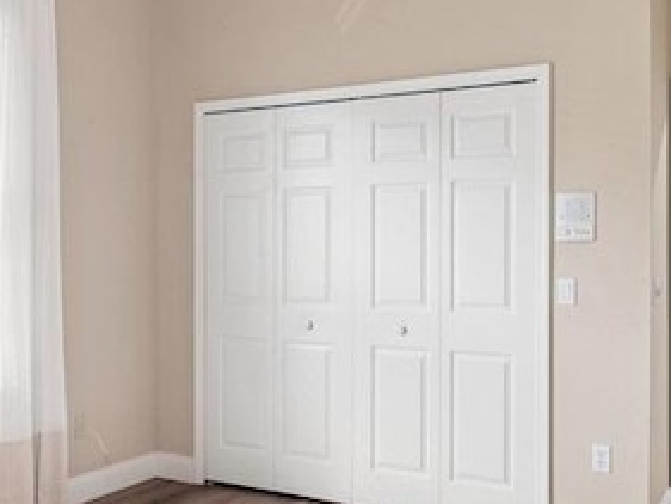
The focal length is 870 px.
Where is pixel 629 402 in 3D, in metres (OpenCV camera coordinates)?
(1.21, 0.62, 3.67)

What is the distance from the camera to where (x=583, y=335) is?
3.75 m

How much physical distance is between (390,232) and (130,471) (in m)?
1.93

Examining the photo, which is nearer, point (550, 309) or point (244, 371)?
point (550, 309)

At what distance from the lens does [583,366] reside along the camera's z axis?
12.3 feet

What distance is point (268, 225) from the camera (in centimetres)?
453

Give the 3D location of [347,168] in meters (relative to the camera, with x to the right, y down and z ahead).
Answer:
(0.05, -0.41, 4.29)

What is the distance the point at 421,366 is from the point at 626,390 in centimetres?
93

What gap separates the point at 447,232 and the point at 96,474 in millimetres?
2167

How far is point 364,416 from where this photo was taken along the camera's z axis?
14.1ft

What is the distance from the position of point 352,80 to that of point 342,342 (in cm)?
130

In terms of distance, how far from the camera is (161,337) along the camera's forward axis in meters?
4.87

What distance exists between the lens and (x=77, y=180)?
4318 mm

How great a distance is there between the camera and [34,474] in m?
3.84

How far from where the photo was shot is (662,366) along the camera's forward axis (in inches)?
158

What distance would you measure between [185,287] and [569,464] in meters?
2.21

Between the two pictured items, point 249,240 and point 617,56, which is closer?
point 617,56

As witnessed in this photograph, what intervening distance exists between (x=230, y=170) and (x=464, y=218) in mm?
1349

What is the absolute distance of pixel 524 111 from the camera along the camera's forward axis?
12.6ft

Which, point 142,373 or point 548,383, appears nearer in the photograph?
point 548,383

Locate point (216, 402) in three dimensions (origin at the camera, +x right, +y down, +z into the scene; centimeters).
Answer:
(-65, 81, 472)
